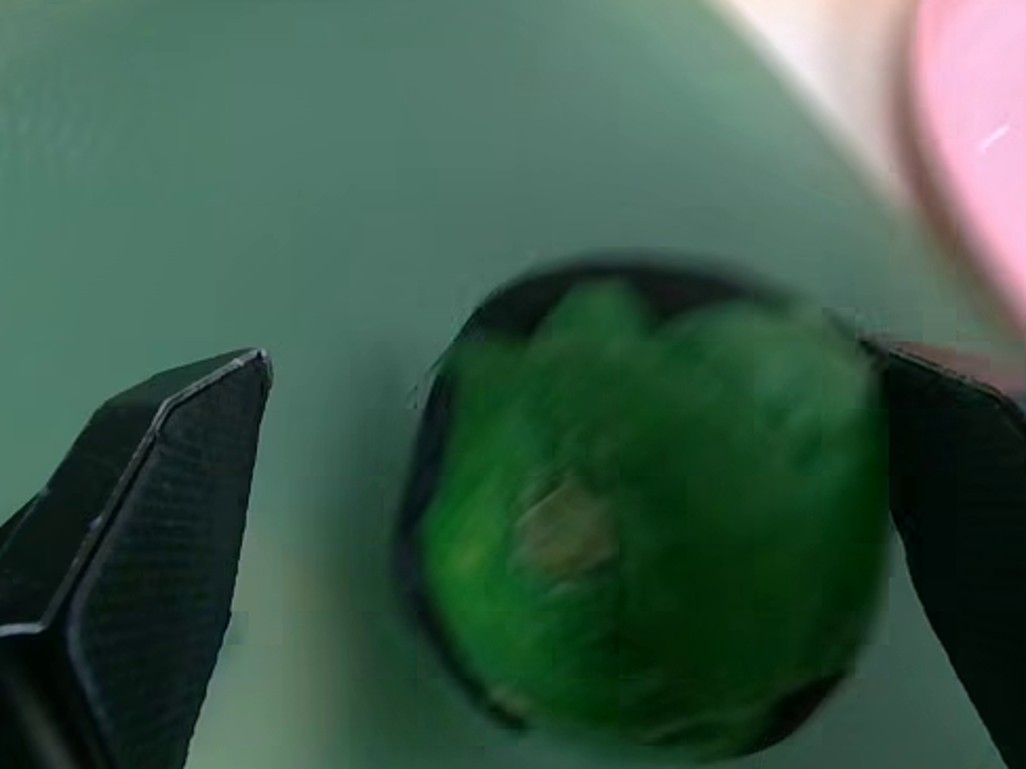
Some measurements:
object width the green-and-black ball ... 2.0 inches.
